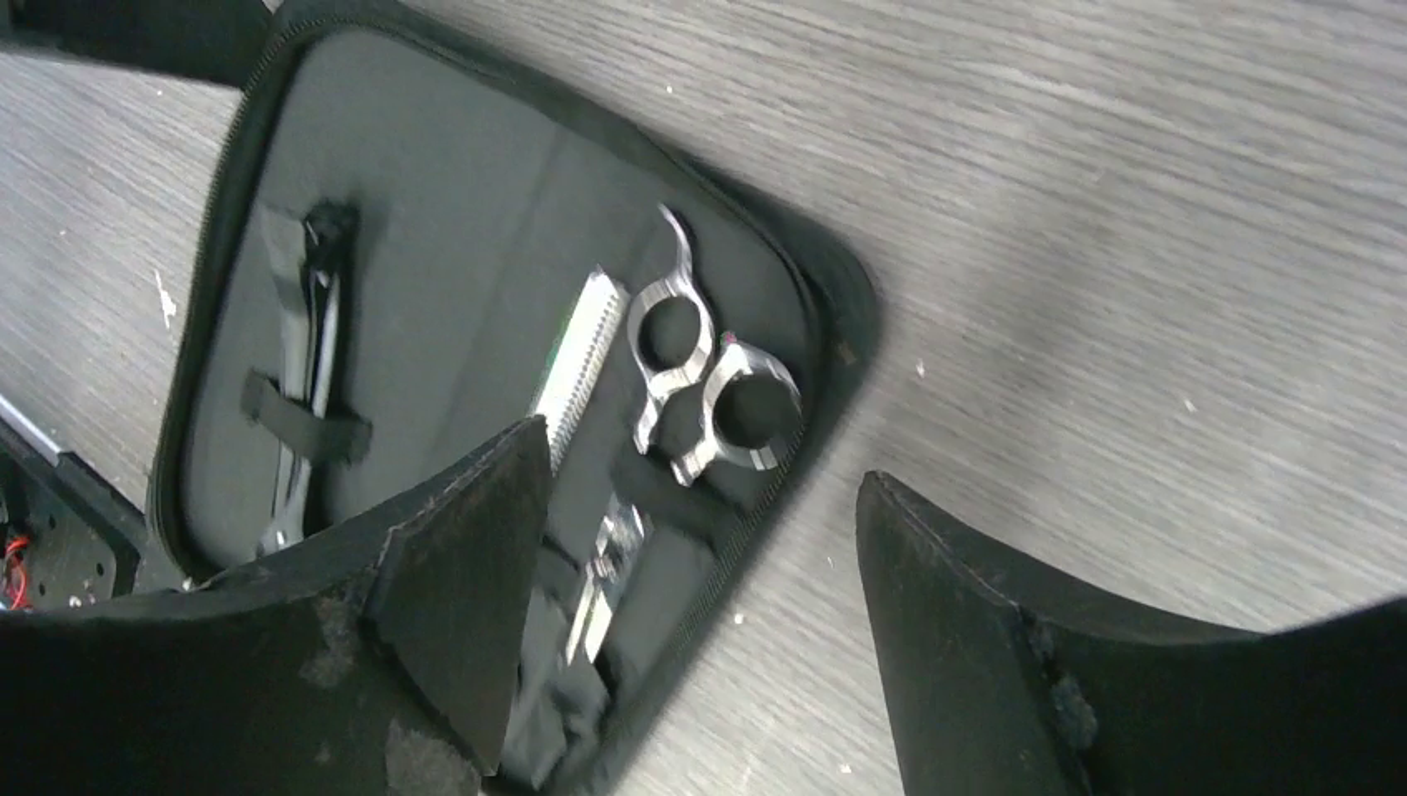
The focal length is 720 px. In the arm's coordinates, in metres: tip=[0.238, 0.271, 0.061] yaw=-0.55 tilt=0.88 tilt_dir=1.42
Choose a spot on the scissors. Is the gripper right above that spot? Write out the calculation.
Scissors: at (745, 364)
Going straight down, the gripper lands at: (767, 450)
Error right in the picture ≈ -0.007 m
Error up in the picture ≈ 0.023 m
Picture right, in the arm's axes = (cos(yaw), sin(yaw)) = (cos(-0.55), sin(-0.55)) = (0.853, -0.523)
Picture up, in the arm's axes = (-sin(yaw), cos(yaw)) = (0.523, 0.853)
Move = error right * picture right + error up * picture up = -0.007 * (0.853, -0.523) + 0.023 * (0.523, 0.853) = (0.006, 0.023) m
Target = tip + move = (0.238, 0.271) + (0.006, 0.023) = (0.244, 0.294) m
Length of the move = sqrt(0.006^2 + 0.023^2) = 0.024 m
Lined up (within 0.02 m)? 0.024 >= 0.02, so no
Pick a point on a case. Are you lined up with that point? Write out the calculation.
Case: at (505, 186)
Going straight down, the gripper lands at: (767, 450)
Error right in the picture ≈ -0.085 m
Error up in the picture ≈ 0.075 m
Picture right, in the arm's axes = (cos(yaw), sin(yaw)) = (cos(-0.55), sin(-0.55)) = (0.853, -0.523)
Picture up, in the arm's axes = (-sin(yaw), cos(yaw)) = (0.523, 0.853)
Move = error right * picture right + error up * picture up = -0.085 * (0.853, -0.523) + 0.075 * (0.523, 0.853) = (-0.033, 0.108) m
Target = tip + move = (0.238, 0.271) + (-0.033, 0.108) = (0.205, 0.379) m
Length of the move = sqrt((-0.033)^2 + 0.108^2) = 0.113 m
Lined up (within 0.02 m)? 0.113 >= 0.02, so no
